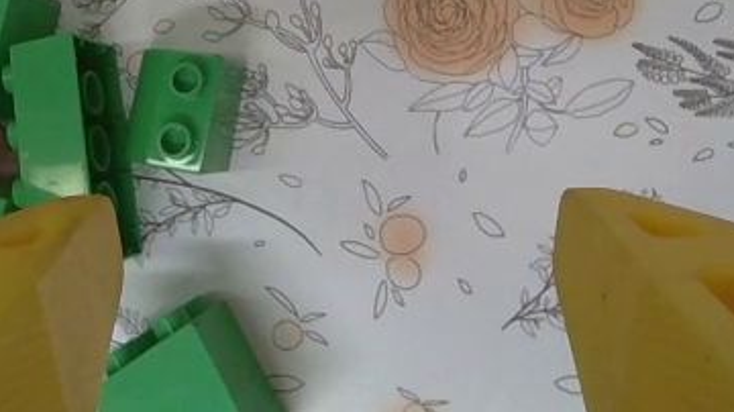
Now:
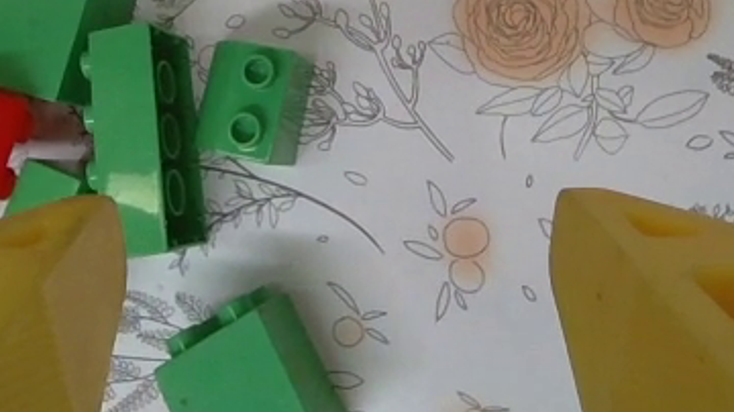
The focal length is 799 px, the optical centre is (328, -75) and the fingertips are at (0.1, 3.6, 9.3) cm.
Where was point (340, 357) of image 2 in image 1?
[280, 361]
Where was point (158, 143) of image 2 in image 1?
[86, 157]
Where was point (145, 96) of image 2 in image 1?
[71, 109]
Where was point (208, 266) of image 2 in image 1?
[144, 277]
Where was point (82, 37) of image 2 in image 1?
[3, 50]
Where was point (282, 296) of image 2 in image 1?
[220, 304]
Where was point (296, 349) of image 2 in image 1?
[234, 358]
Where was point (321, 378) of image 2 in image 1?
[261, 383]
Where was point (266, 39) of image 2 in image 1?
[195, 44]
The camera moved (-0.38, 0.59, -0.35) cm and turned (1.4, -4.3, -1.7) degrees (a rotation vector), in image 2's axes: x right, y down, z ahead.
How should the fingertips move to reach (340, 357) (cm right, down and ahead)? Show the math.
Same point in image 1: (280, 361)
Lens distortion: small
With the camera's turn undone = (280, 361) rotated by (-1.4, 4.3, 1.7) degrees = (326, 385)
Shift in y = 385 - 357 = 28 px
Pixels from centre = 385 - (-75) = 460 px
Depth = (focal length * move down - pixels from centre * move ahead) / shift = (799 * 0.59 - 460 * (-0.35)) / 28 = (471.41 - (-161)) / 28 = 632.41 / 28 = 22.6 cm
Right of the camera = (x - centre x) * depth / focal length = (340 - 328) * 22.6 / 799 = 0.3 cm
Down from the camera = (y - centre y) * depth / focal length = (357 - (-75)) * 22.6 / 799 = 12.2 cm
Offset = (right, down, depth) - fingertips = (0.3, 12.2, 22.6) - (0.1, 3.6, 9.3) = (0.2, 8.6, 13.3) cm
Between the fingers? no
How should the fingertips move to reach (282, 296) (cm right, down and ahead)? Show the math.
Same point in image 1: (220, 304)
Lens distortion: small
With the camera's turn undone = (220, 304) rotated by (-1.4, 4.3, 1.7) degrees = (268, 323)
Shift in y = 323 - 296 = 27 px
Pixels from centre = 323 - (-75) = 398 px
Depth = (focal length * move down - pixels from centre * move ahead) / shift = (799 * 0.59 - 398 * (-0.35)) / 27 = (471.41 - (-139.3)) / 27 = 610.71 / 27 = 22.6 cm
Right of the camera = (x - centre x) * depth / focal length = (282 - 328) * 22.6 / 799 = -1.3 cm
Down from the camera = (y - centre y) * depth / focal length = (296 - (-75)) * 22.6 / 799 = 10.5 cm
Offset = (right, down, depth) - fingertips = (-1.3, 10.5, 22.6) - (0.1, 3.6, 9.3) = (-1.4, 6.9, 13.3) cm
Between the fingers? no
